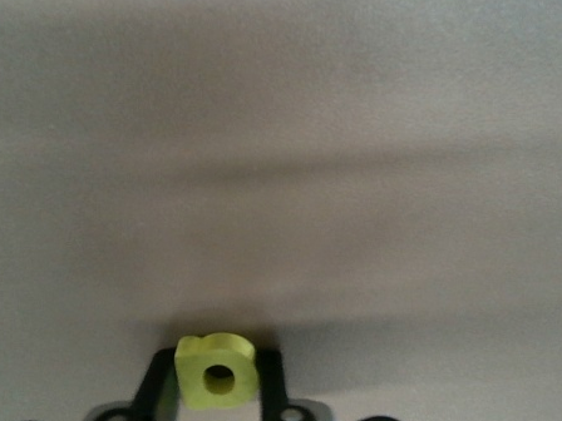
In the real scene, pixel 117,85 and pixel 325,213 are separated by 6.5 centimeters, point to point.
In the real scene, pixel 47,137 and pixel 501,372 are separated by 15.8 centimeters, point to point.
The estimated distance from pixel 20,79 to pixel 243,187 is 6.3 centimeters.
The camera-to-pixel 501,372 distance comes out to 16.6 centimeters.
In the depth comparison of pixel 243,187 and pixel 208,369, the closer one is pixel 243,187.
